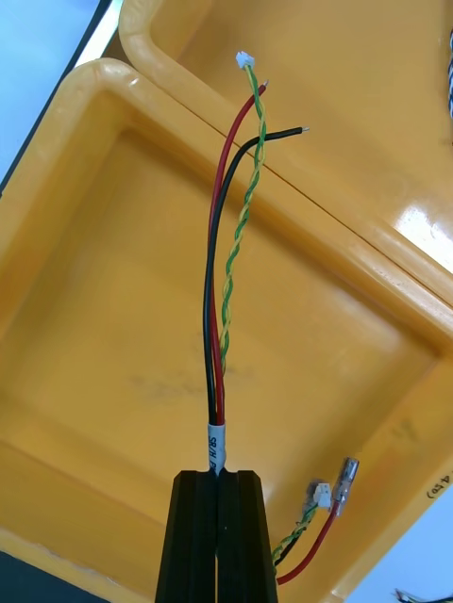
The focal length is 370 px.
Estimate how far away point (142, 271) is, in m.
0.277
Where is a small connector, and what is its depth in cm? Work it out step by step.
Position in the image: (342, 491)
Endpoints: (337, 503), (352, 458)
Apparent size = sqrt((352 - 337)^2 + (503 - 458)^2) = 47 px
Actual size: about 3.9 cm
Distance = focal length * actual size / apparent size = 370 * 3.9 / 47 = 30.7 cm
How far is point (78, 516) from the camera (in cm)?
28.9
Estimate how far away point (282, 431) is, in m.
0.312
